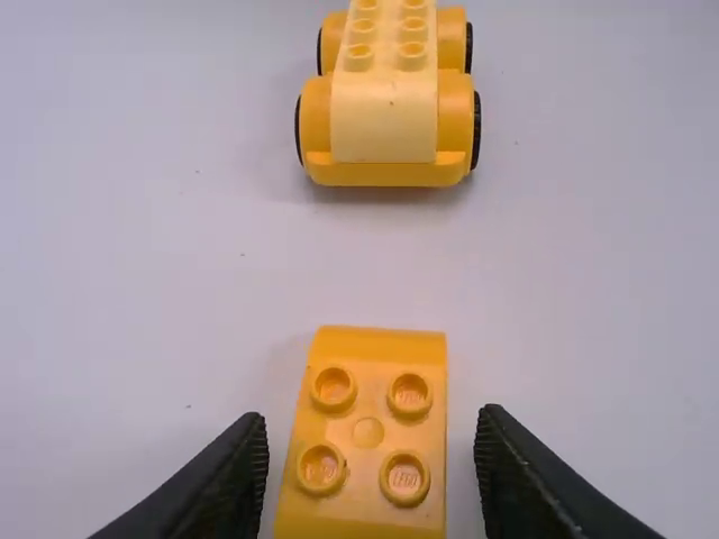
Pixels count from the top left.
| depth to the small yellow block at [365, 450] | 8.7 cm. |
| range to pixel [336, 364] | 9.5 cm. |
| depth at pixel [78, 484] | 10.6 cm. |
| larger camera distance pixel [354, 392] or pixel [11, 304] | Pixel [11, 304]. |
